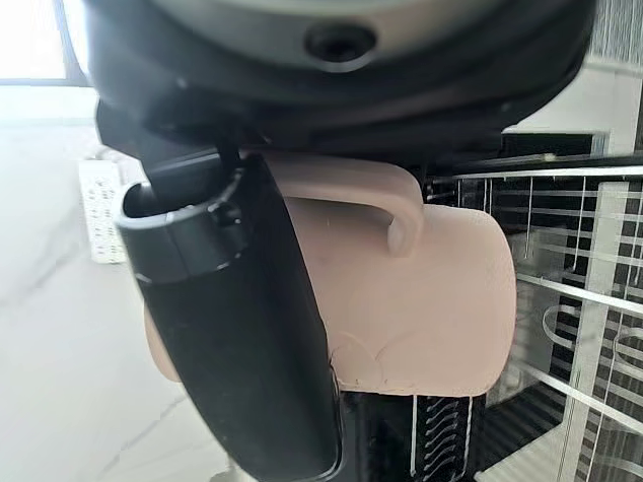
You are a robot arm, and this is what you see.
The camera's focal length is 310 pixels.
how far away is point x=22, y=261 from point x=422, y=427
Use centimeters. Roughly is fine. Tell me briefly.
Measured point to point, point x=422, y=427 and point x=22, y=261 are 76cm apart.
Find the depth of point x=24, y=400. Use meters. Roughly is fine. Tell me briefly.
Measured from the camera, point x=24, y=400 is 0.60m away.
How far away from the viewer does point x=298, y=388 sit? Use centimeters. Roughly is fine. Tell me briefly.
From where the picture was taken, point x=298, y=388 is about 7cm away.
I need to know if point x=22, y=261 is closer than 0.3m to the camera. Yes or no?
no
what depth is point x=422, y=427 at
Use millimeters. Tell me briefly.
In camera coordinates, point x=422, y=427 has a depth of 436mm.
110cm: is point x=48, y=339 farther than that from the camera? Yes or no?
no
